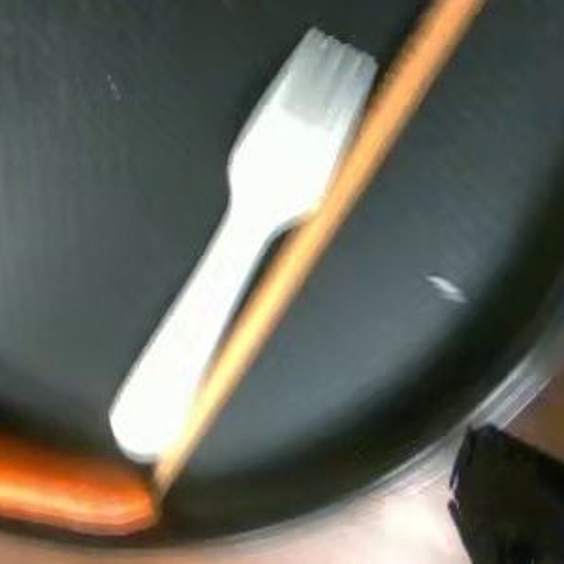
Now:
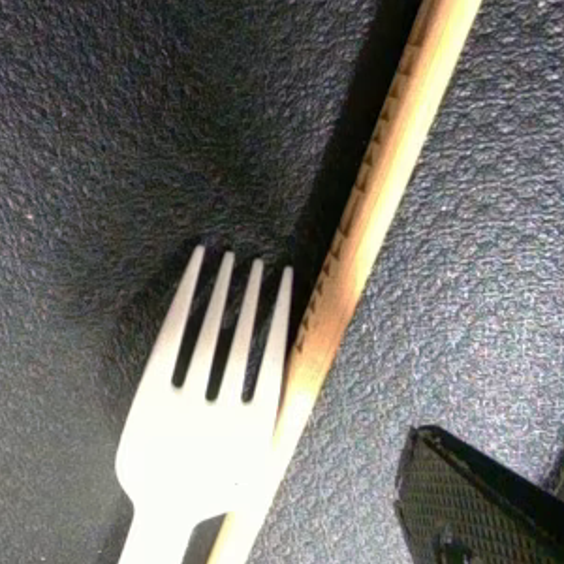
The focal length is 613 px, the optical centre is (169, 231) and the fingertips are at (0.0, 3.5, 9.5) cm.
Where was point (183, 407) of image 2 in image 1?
[291, 128]
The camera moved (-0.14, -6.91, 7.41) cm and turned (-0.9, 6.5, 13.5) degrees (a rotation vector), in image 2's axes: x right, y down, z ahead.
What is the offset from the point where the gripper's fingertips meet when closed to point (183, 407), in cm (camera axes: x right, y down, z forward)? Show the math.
In image 1: (291, 128)
Lens distortion: small
Corrected for the turn = (291, 128) rotated by (0.9, -6.5, -13.5) degrees = (193, 102)
Disparity in y = 102 - 407 = -305 px
Pixels from centre = 102 - 231 = -129 px
Depth = (focal length * move down - pixels from centre * move ahead) / disparity = (613 * (-6.91) - (-129) * 7.41) / (-305) = (-4235.83 - (-955.89)) / (-305) = -3279.94 / (-305) = 10.8 cm
Right of the camera = (x - centre x) * depth / focal length = (183 - 169) * 10.8 / 613 = 0.2 cm
Down from the camera = (y - centre y) * depth / focal length = (407 - 231) * 10.8 / 613 = 3.1 cm
From the fingertips = (right, down, depth) - fingertips = (0.2, 3.1, 10.8) - (0.0, 3.5, 9.5) = (0.2, -0.4, 1.3) cm
Between the fingers? maybe
